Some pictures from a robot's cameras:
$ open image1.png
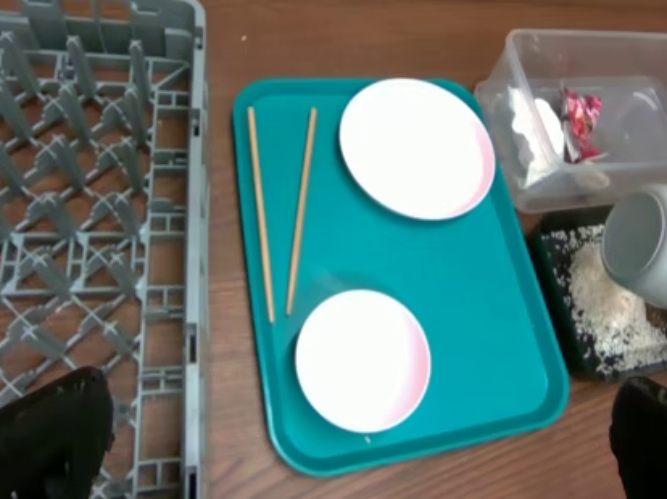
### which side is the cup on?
right

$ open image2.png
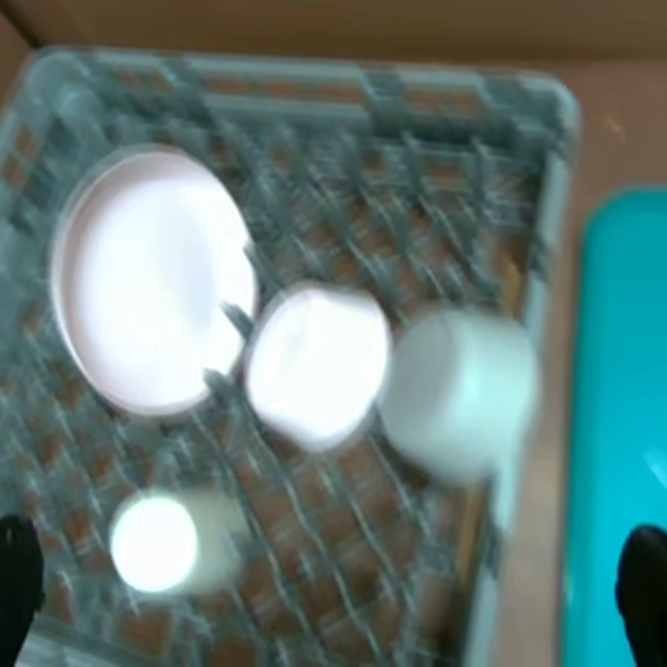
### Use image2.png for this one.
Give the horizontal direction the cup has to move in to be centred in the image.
left

